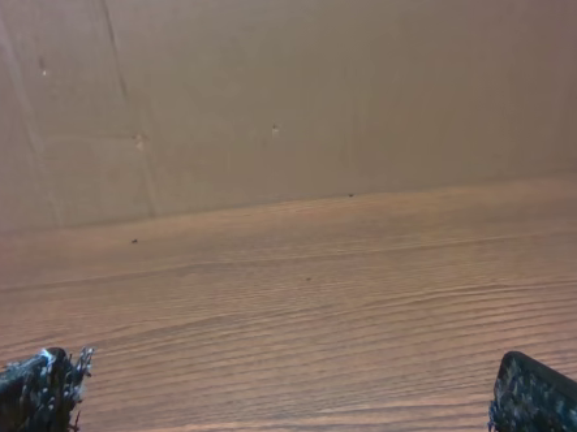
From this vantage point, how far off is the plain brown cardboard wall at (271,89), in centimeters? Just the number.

57.4

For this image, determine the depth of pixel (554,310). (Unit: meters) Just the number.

0.367

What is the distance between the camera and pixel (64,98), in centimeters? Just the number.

56.9

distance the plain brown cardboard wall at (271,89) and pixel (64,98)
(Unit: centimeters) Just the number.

28.0

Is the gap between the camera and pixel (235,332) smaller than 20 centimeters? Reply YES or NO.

NO

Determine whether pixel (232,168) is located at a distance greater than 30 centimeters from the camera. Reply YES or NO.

YES

